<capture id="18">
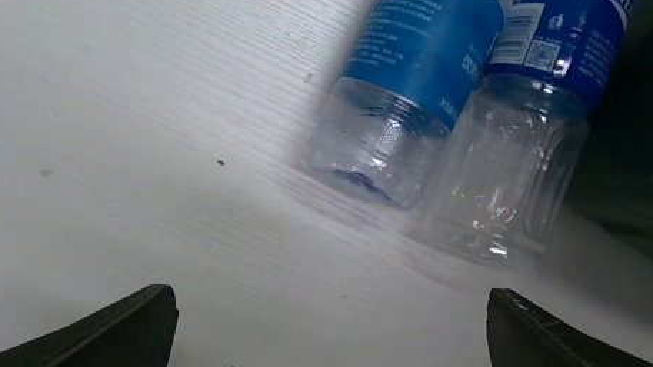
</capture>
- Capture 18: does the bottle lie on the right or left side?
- Right.
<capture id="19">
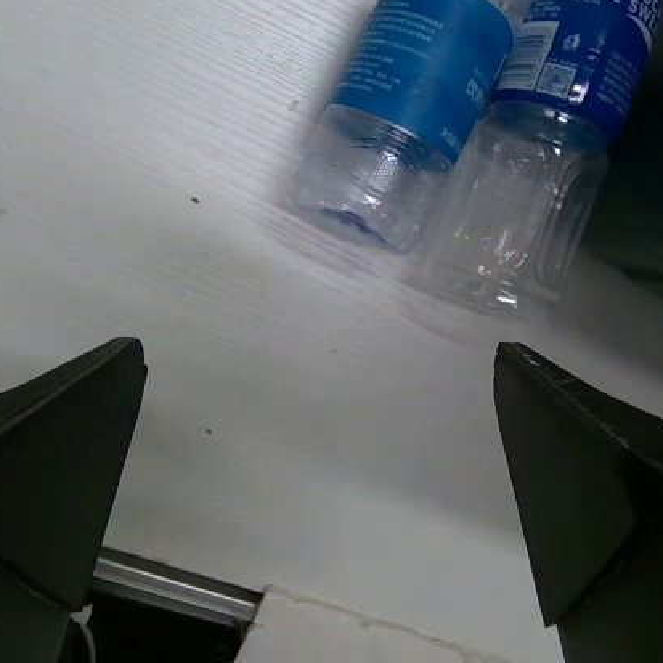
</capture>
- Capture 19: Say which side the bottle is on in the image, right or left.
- Right.
